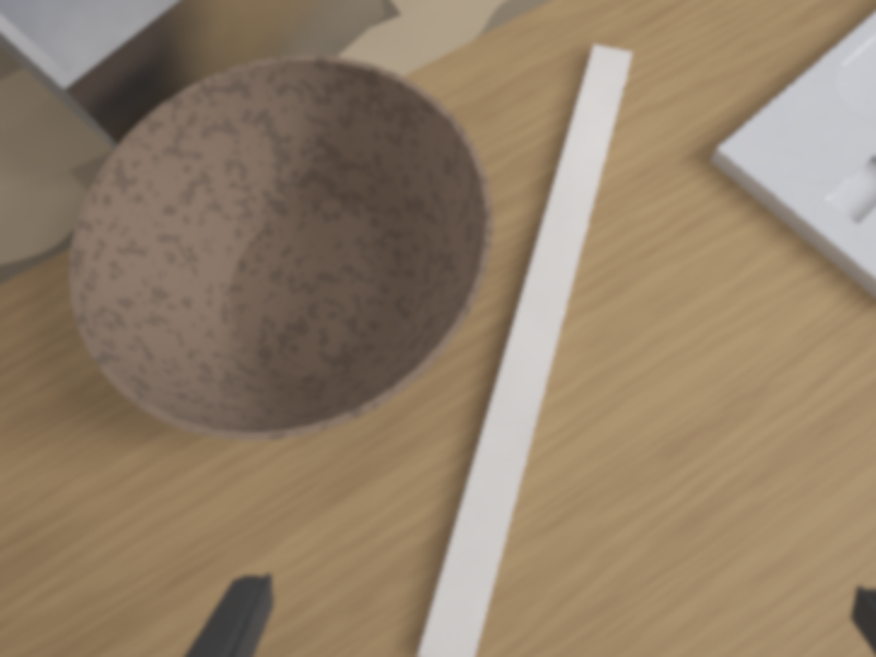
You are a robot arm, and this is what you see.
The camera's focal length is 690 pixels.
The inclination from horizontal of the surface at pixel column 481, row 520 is 0°.
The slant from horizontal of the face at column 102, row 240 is 71°.
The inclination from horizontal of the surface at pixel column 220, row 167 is 59°.
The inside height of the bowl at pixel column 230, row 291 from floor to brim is 4.7 cm.
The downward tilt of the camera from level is 71°.
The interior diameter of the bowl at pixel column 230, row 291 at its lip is 11.7 cm.
